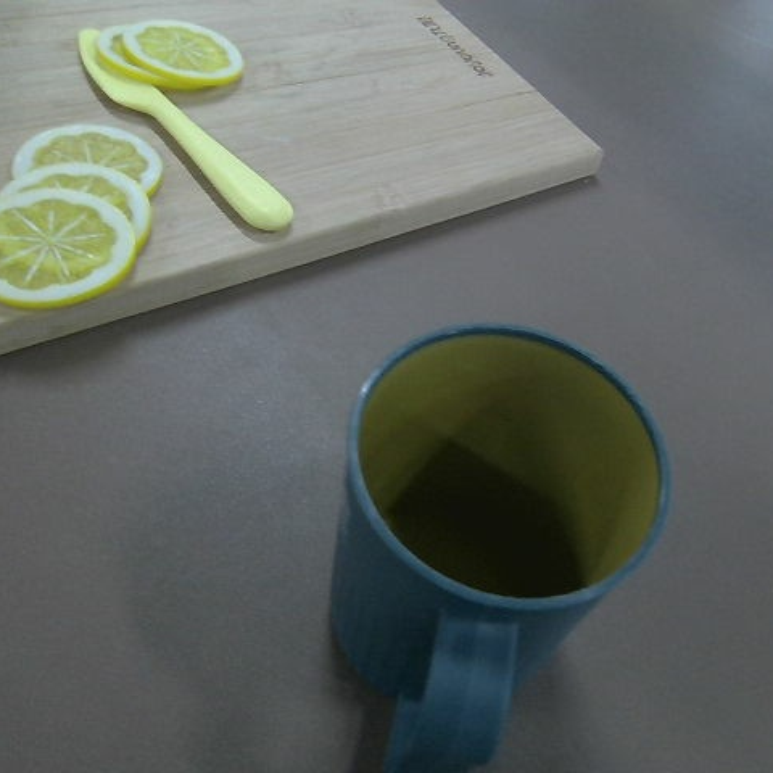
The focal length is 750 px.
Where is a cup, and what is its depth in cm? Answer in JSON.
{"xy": [509, 466], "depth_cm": 24.6}
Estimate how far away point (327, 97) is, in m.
0.40
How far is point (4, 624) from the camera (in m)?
0.22
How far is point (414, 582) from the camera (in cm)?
16.3
